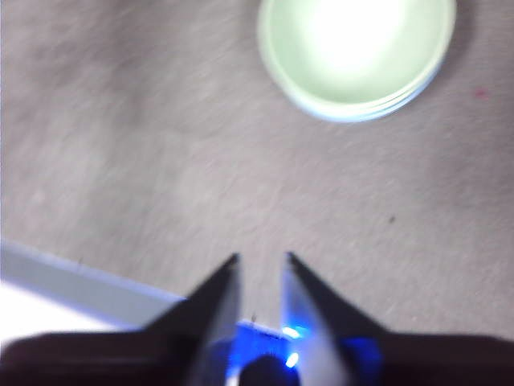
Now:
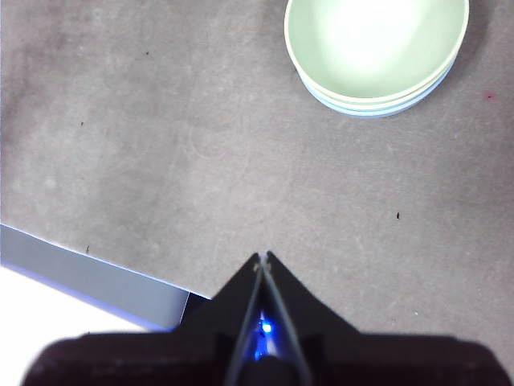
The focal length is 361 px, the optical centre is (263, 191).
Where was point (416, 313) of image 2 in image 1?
[414, 318]
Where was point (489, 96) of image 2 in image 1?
[481, 93]
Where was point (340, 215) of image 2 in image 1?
[333, 221]
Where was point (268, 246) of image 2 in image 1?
[263, 253]
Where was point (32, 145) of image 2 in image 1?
[18, 159]
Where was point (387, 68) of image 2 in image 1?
[375, 68]
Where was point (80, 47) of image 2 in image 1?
[59, 58]
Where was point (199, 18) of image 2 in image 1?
[180, 21]
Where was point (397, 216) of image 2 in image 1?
[392, 220]
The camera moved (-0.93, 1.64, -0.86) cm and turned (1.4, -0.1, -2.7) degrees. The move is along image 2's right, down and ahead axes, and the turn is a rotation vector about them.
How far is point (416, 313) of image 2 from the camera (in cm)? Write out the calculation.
In image 1: (414, 318)
Lens distortion: small
Corrected for the turn = (414, 318) rotated by (-1.4, 0.1, 2.7) degrees = (410, 335)
Parallax in y = 335 − 313 = 22 px
Pixels from centre = 335 − 191 = 144 px
Depth = (focal length × move down − pixels from centre × move ahead) ÷ parallax = (361 × 1.64 − 144 × (-0.86)) ÷ 22 = (592.04 − (-123.84)) ÷ 22 = 715.88 ÷ 22 = 32.5 cm
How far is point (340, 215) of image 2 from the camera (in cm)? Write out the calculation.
In image 1: (333, 221)
Lens distortion: small
Corrected for the turn = (333, 221) rotated by (-1.4, 0.1, 2.7) degrees = (332, 233)
Parallax in y = 233 − 215 = 18 px
Pixels from centre = 233 − 191 = 42 px
Depth = (focal length × move down − pixels from centre × move ahead) ÷ parallax = (361 × 1.64 − 42 × (-0.86)) ÷ 18 = (592.04 − (-36.12)) ÷ 18 = 628.16 ÷ 18 = 34.9 cm
